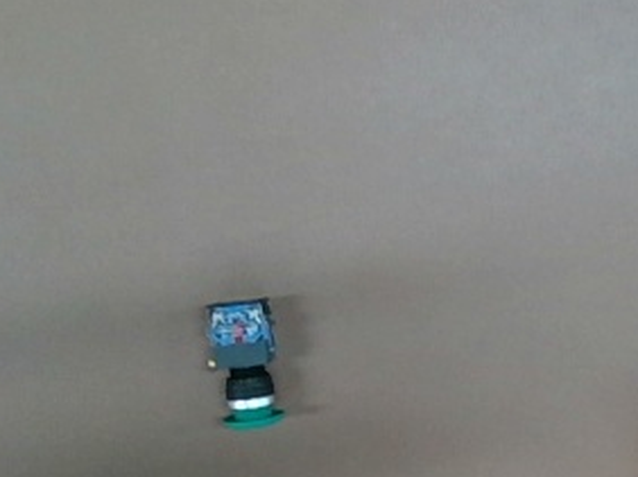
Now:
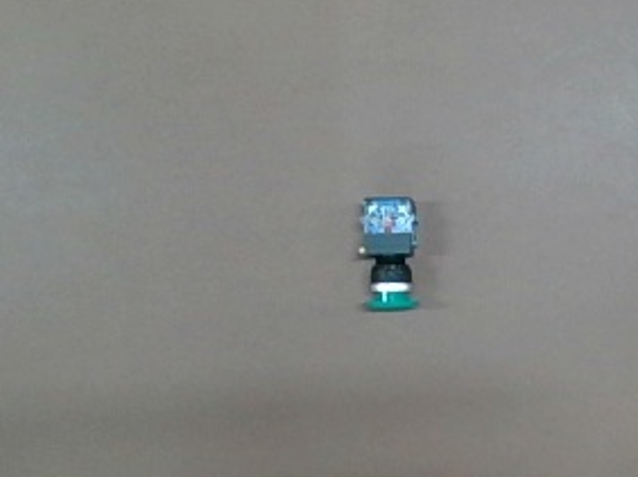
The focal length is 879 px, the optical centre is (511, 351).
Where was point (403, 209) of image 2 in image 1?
[254, 314]
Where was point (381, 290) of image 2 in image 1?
[239, 407]
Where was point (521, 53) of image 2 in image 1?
[373, 120]
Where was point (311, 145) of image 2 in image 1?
[138, 244]
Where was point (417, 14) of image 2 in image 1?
[246, 83]
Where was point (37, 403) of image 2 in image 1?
out of view
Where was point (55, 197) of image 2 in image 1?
out of view
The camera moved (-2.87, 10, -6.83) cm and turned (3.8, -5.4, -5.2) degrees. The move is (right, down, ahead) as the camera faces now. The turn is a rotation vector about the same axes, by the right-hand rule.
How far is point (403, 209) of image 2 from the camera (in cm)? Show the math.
In image 1: (254, 314)
Lens distortion: small
With the camera's turn undone = (254, 314) rotated by (-3.8, 5.4, 5.2) degrees = (344, 354)
Disparity in y = 354 − 209 = 145 px
Pixels from centre = 354 − 351 = 3 px
Depth = (focal length × move down − pixels from centre × move ahead) / disparity = (879 × 10 − 3 × (-6.83)) / 145 = (8790 − (-20.49)) / 145 = 8810.49 / 145 = 60.8 cm
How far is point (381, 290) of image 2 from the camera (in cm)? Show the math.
In image 1: (239, 407)
Lens distortion: small
With the camera's turn undone = (239, 407) rotated by (-3.8, 5.4, 5.2) degrees = (320, 443)
Disparity in y = 443 − 290 = 153 px
Pixels from centre = 443 − 351 = 92 px
Depth = (focal length × move down − pixels from centre × move ahead) / disparity = (879 × 10 − 92 × (-6.83)) / 153 = (8790 − (-628.36)) / 153 = 9418.36 / 153 = 61.6 cm
